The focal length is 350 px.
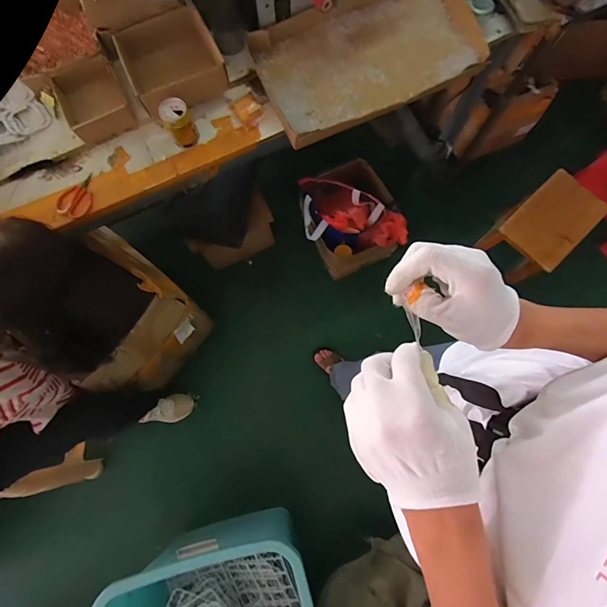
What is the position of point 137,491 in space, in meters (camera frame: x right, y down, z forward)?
(-0.621, 0.705, 1.314)

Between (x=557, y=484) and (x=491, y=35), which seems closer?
(x=557, y=484)

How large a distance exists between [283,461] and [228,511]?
290 millimetres

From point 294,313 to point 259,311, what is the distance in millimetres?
135

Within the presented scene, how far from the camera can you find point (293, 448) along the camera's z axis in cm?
129.4

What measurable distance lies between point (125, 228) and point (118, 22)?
2.080 ft

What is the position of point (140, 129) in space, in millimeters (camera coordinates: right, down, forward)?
(-383, -410, 826)

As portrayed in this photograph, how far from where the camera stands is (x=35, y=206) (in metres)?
0.755

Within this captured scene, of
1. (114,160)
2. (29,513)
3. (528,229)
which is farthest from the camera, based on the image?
(29,513)

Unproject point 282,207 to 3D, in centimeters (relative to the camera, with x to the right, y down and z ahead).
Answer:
(-8.0, -36.9, 135.3)

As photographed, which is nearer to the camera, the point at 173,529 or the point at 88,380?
the point at 88,380

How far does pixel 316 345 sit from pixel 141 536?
96.1 centimetres

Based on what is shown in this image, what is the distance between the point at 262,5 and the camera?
2.418 feet

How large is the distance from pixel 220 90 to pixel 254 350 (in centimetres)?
84.7

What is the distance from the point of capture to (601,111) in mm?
1379

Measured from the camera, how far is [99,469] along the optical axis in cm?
124.9

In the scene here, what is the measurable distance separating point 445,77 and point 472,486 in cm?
88.0

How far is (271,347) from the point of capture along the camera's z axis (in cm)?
132.0

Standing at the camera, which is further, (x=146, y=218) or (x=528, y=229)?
(x=146, y=218)

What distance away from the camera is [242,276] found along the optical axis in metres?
1.384

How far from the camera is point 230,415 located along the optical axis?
4.396ft

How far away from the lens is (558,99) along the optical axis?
4.606 ft

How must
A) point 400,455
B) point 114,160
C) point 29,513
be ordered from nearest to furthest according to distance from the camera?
point 400,455 → point 114,160 → point 29,513
